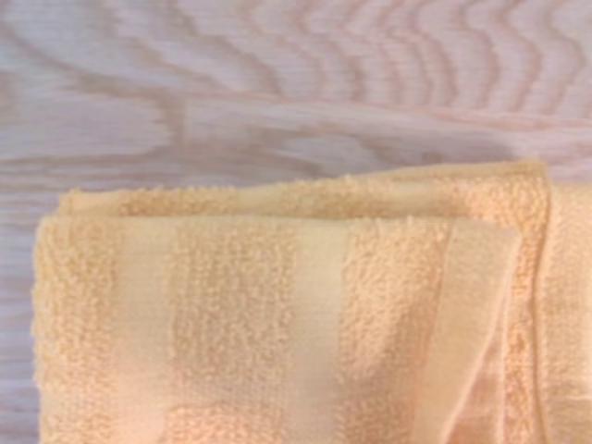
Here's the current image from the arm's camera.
Report the depth value at the surface at (281, 285).
1. 152 mm
2. 80 mm
Answer: 1
Report the depth value at the towel at (296, 324).
1. 154 mm
2. 377 mm
3. 241 mm
4. 590 mm
Answer: 1
Report the depth value at the surface at (502, 50).
1. 203 mm
2. 131 mm
Answer: 1
Report the depth value at the surface at (186, 156).
1. 188 mm
2. 57 mm
3. 104 mm
4. 340 mm
Answer: 1
Report the depth value at the surface at (548, 80).
1. 204 mm
2. 416 mm
Answer: 1
Report the depth value at the surface at (376, 59).
1. 290 mm
2. 198 mm
3. 425 mm
4. 135 mm
Answer: 2
